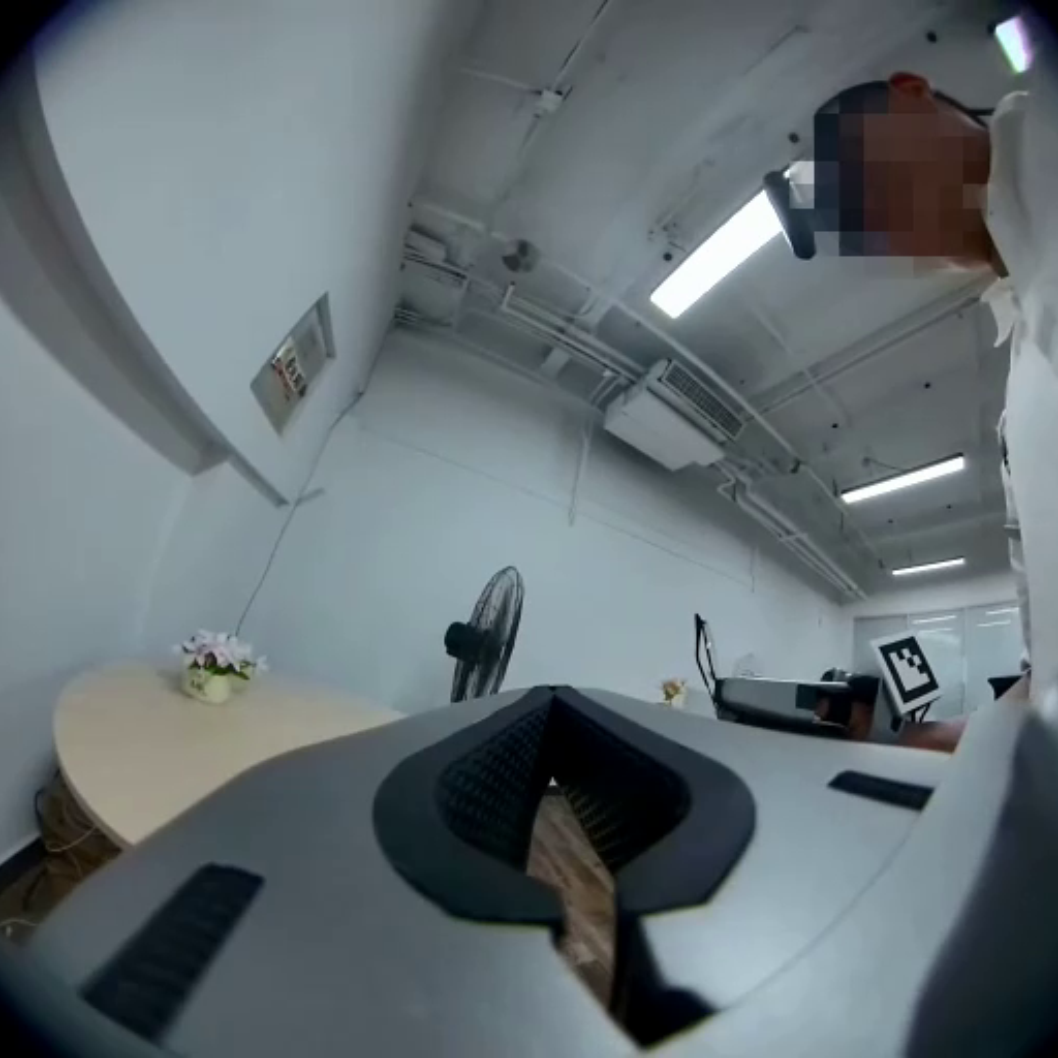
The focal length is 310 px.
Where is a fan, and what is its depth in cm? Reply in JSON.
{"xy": [482, 629], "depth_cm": 138.6}
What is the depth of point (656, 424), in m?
2.387
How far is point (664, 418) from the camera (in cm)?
230.0
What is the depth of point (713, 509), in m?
3.332
